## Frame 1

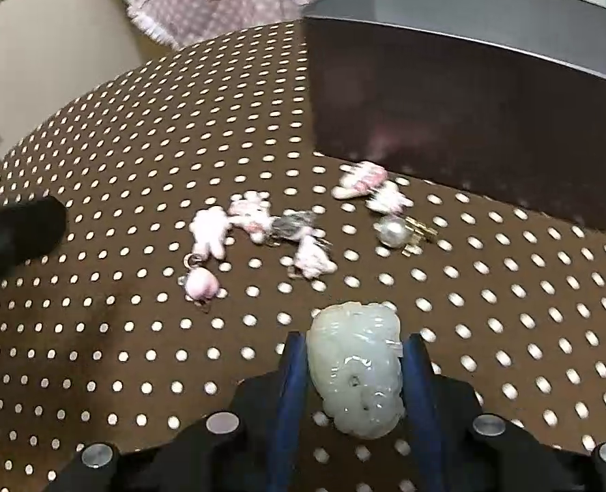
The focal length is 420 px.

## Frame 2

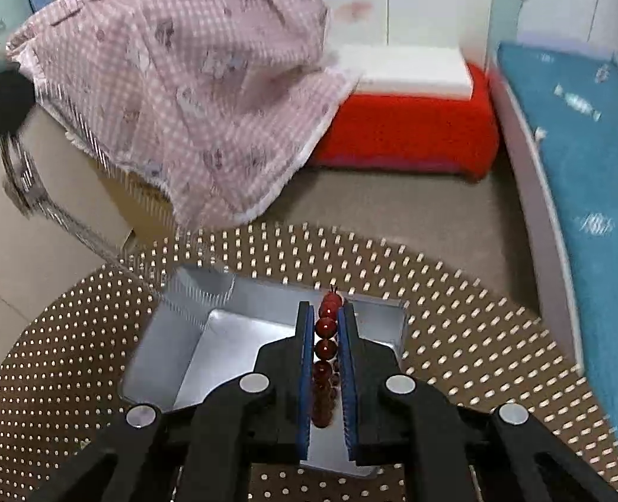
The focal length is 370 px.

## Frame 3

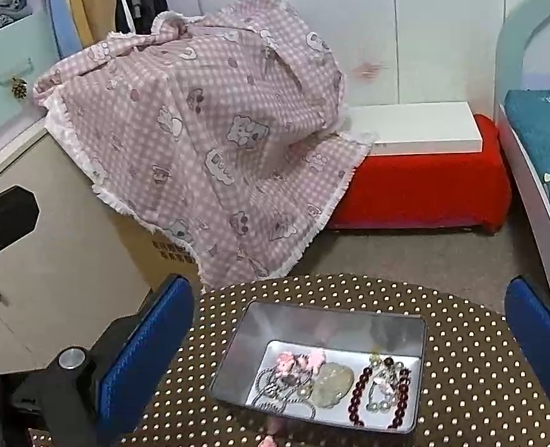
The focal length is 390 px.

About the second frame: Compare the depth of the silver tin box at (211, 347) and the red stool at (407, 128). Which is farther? That would be the red stool.
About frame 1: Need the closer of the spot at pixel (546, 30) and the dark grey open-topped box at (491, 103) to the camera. Pretty sure it's the dark grey open-topped box at (491, 103).
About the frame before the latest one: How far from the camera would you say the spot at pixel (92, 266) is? Roughly 1.041 m.
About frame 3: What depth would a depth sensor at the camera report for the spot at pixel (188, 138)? I'd say 0.796 m.
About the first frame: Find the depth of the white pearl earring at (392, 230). Close to 0.152 m.
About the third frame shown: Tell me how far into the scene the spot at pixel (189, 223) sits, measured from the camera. 0.924 m, roughly.
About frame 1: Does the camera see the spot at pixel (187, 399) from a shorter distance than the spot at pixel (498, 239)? Yes.
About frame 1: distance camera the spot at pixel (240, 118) Somewhere near 0.220 m.
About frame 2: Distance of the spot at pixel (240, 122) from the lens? I'd estimate 0.879 m.
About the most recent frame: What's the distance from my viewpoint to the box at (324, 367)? Close to 0.321 m.
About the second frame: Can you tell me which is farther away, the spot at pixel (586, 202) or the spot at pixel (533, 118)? Farther: the spot at pixel (533, 118)
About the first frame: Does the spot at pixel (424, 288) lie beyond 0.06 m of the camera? Yes.
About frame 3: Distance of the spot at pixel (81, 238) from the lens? Maybe 1.044 m.
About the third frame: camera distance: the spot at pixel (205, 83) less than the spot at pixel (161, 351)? No.
